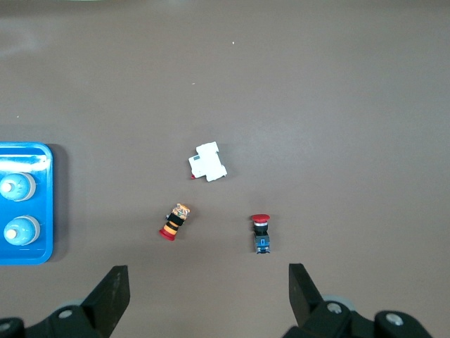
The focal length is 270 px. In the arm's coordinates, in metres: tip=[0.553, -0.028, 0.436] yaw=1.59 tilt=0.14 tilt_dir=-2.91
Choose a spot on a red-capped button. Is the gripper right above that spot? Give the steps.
Red-capped button: pixel (261, 217)
Going straight down, the gripper lands at: (226, 201)
Error right in the image ≈ 0.076 m
Error up in the image ≈ -0.032 m
Image right, in the arm's axes = (cos(yaw), sin(yaw)) = (cos(1.59), sin(1.59)) = (-0.019, 1.000)
Image up, in the arm's axes = (-sin(yaw), cos(yaw)) = (-1.000, -0.019)
Move = error right × image right + error up × image up = 0.076 × (-0.019, 1.000) + (-0.032) × (-1.000, -0.019) = (0.031, 0.077) m
New position = tip + move = (0.553, -0.028) + (0.031, 0.077) = (0.584, 0.049) m
Distance to move = √(0.031² + 0.077²) = 0.083 m
Lined up (within 0.02 m)? 0.083 ≥ 0.02, so no
